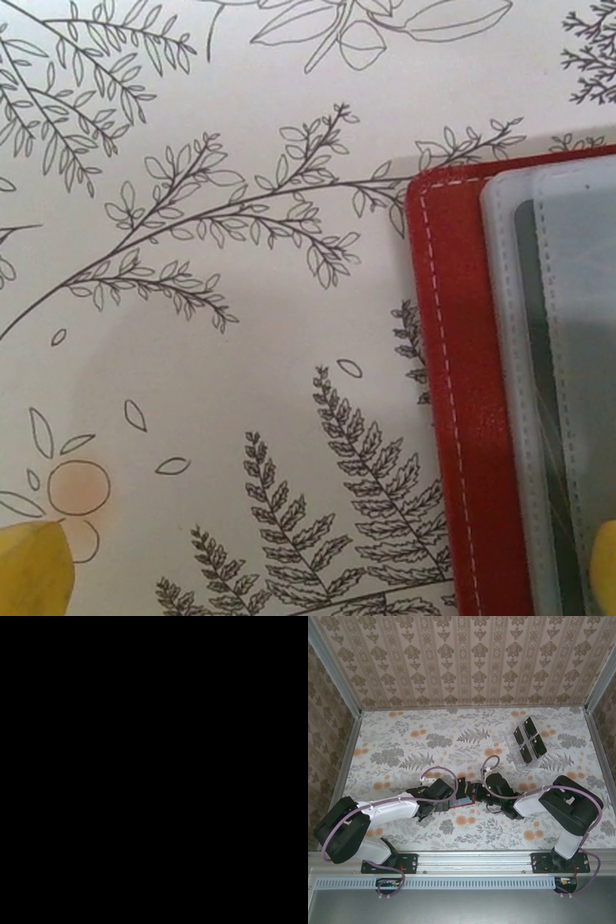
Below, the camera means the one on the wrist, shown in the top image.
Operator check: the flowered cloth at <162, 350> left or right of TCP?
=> Left for the flowered cloth at <162, 350>.
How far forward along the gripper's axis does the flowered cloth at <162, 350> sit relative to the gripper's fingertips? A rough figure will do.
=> Still 3 centimetres.
